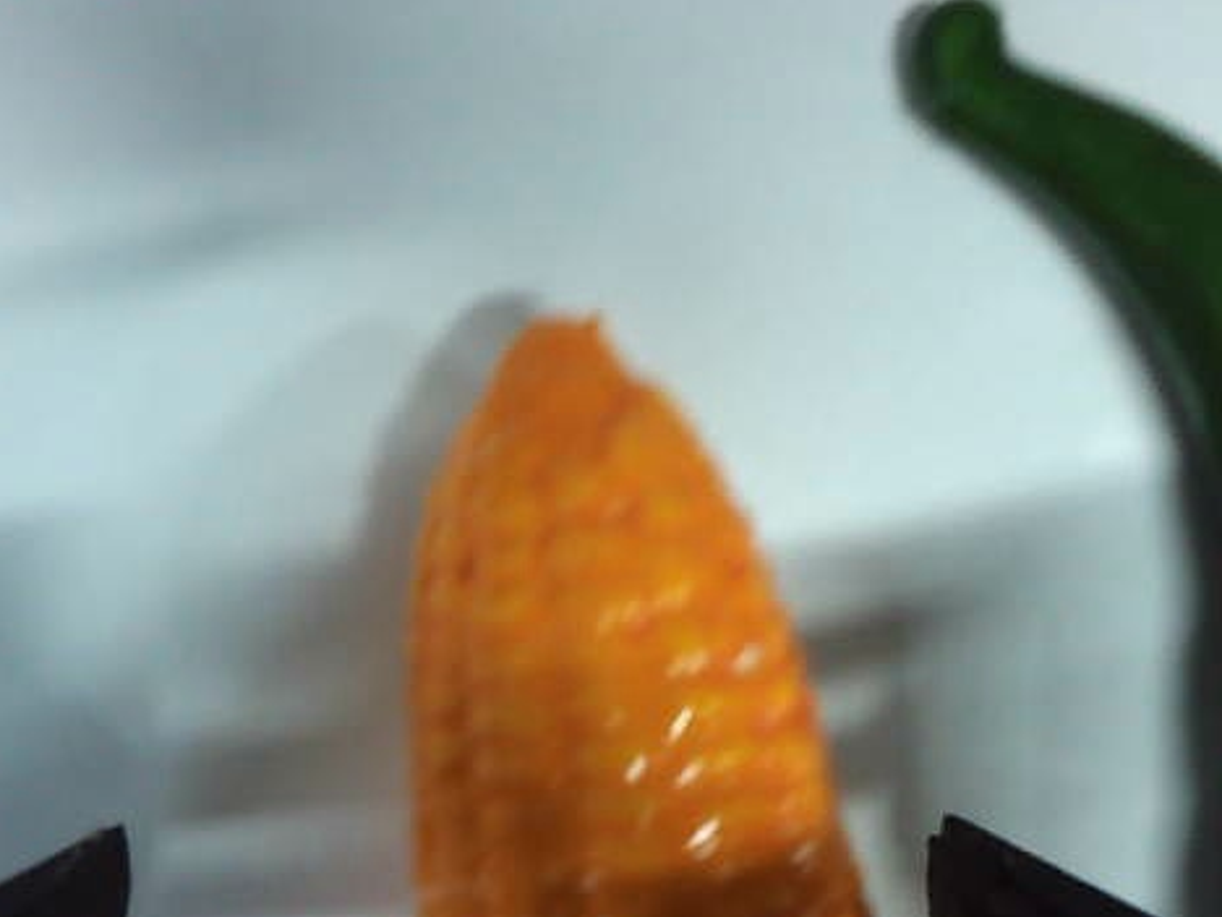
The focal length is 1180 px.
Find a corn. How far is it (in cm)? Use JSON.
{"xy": [646, 886], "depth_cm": 10.8}
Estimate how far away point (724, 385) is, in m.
0.15
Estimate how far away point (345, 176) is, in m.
0.14
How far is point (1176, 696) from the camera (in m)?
0.16
